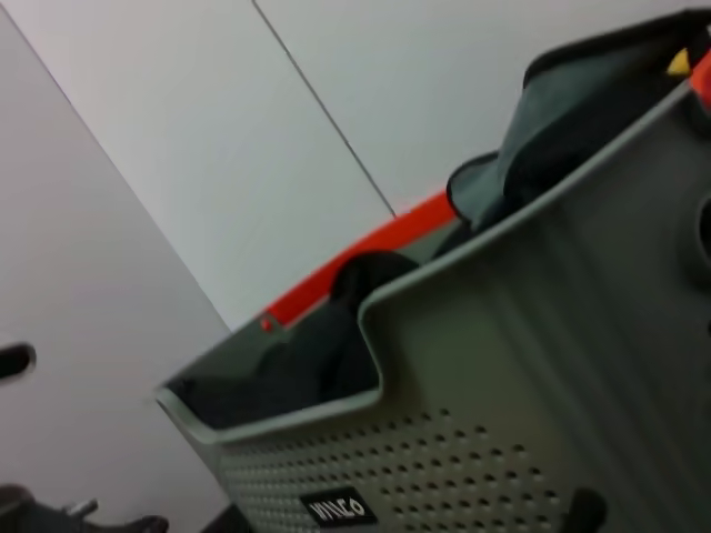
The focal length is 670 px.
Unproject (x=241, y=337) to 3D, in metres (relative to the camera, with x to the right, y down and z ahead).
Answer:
(-0.092, 0.051, 0.510)

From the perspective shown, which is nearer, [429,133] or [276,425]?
[276,425]

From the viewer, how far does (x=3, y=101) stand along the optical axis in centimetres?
80.1

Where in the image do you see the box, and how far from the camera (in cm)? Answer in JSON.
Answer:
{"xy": [522, 412], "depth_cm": 23.2}

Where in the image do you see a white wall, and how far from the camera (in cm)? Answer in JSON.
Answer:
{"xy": [222, 146], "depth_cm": 68.5}

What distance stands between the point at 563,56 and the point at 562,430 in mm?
192

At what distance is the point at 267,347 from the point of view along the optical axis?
0.515 meters

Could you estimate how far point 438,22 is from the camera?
472 mm

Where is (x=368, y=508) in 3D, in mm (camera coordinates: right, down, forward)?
(2, 111, 315)

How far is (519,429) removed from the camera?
0.774 feet

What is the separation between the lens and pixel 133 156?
2.618 feet

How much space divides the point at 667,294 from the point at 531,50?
0.258 meters

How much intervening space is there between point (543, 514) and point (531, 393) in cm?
5.5

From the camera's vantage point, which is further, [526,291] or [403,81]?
[403,81]

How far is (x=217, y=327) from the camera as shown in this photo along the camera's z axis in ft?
2.848

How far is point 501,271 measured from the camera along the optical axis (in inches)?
8.38

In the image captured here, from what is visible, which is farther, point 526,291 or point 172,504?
point 172,504

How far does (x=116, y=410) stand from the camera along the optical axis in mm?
767

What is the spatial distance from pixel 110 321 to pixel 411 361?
0.630 meters
